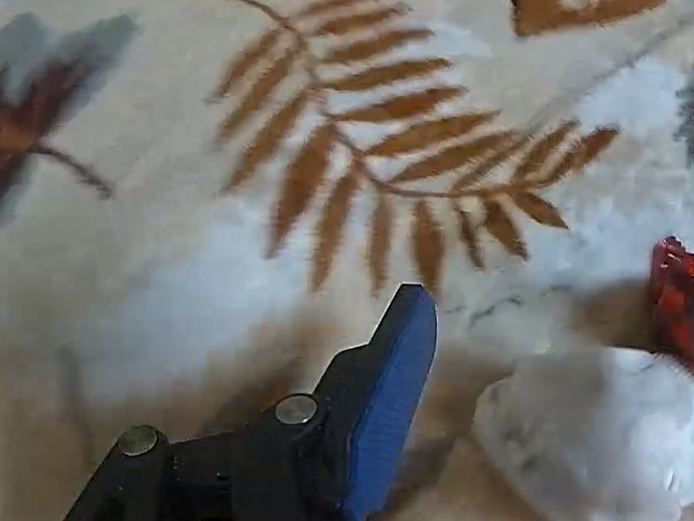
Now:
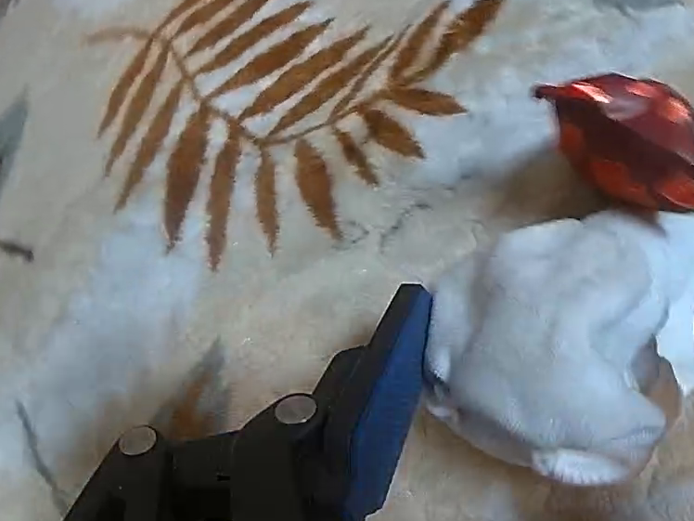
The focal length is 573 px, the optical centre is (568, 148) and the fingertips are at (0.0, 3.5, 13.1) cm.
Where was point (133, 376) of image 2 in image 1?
[205, 366]
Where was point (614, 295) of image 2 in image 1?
[669, 418]
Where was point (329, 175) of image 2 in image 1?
[441, 245]
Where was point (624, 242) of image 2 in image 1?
[680, 383]
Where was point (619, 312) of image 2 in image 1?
[670, 431]
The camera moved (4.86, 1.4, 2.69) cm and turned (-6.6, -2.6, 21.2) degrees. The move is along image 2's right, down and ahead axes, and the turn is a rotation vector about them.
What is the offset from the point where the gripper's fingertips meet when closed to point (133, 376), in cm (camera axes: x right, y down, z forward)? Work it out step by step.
In image 1: (205, 366)
Lens distortion: too large to triangulate
Depth by eye ≈ 11.3 cm
Right of the camera ≈ -11.9 cm
Down from the camera ≈ 6.2 cm
From the fingertips = (right, down, depth) - fingertips = (-11.9, 6.2, 11.3) - (0.0, 3.5, 13.1) = (-11.9, 2.7, -1.8) cm
Between the fingers? no
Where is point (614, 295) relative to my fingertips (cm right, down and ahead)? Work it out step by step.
In image 1: (669, 418)
Lens distortion: too large to triangulate
Depth by eye ≈ 11.5 cm
Right of the camera = (x - centre x) · depth / focal length = (614 - 568) · 11.5 / 573 = 0.9 cm
Down from the camera = (y - centre y) · depth / focal length = (295 - 148) · 11.5 / 573 = 3.0 cm
From the fingertips = (right, down, depth) - fingertips = (0.9, 3.0, 11.5) - (0.0, 3.5, 13.1) = (0.9, -0.5, -1.6) cm
Between the fingers? yes
